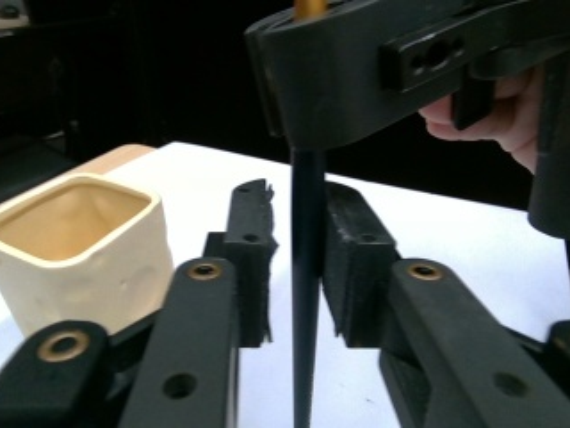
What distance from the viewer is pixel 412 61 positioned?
7.6cm

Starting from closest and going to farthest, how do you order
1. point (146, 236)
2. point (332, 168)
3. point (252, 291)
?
point (252, 291), point (146, 236), point (332, 168)

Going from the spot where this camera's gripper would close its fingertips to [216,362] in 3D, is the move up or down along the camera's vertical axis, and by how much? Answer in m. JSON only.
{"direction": "down", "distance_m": 0.018}

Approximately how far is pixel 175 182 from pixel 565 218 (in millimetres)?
403

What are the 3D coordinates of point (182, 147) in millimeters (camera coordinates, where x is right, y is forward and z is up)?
(-154, 573, 100)

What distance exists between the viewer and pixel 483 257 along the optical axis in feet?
1.192

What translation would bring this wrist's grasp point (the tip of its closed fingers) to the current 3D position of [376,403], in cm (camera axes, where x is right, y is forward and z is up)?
(5.2, 12.8, -11.5)

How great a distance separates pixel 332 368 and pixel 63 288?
0.174m

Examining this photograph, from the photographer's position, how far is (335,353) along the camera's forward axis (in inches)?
10.62

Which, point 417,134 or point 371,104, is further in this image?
point 417,134

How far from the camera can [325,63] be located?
0.069 metres

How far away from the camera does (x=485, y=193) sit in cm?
104.4

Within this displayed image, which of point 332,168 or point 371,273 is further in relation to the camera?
point 332,168

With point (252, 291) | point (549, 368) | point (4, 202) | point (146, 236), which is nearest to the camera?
point (549, 368)

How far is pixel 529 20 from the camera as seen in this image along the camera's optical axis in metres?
0.076

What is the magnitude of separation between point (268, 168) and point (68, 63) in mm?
686

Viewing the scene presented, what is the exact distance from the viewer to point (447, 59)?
0.077 meters

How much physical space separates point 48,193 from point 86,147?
3.082 feet

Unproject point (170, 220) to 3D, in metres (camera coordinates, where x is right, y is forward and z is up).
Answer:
(-0.122, 0.405, -0.007)

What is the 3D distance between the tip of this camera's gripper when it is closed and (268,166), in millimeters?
411

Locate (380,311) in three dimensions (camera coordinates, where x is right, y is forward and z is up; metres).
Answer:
(0.020, 0.083, -0.021)

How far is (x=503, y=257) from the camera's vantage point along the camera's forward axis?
364mm

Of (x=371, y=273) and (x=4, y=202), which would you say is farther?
(x=4, y=202)

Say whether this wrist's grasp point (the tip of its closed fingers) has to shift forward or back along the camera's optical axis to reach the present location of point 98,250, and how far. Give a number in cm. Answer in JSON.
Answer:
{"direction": "forward", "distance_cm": 7.5}

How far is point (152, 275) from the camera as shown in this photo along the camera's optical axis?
0.758 ft

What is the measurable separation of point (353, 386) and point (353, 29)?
23.3cm

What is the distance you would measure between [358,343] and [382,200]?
374 millimetres
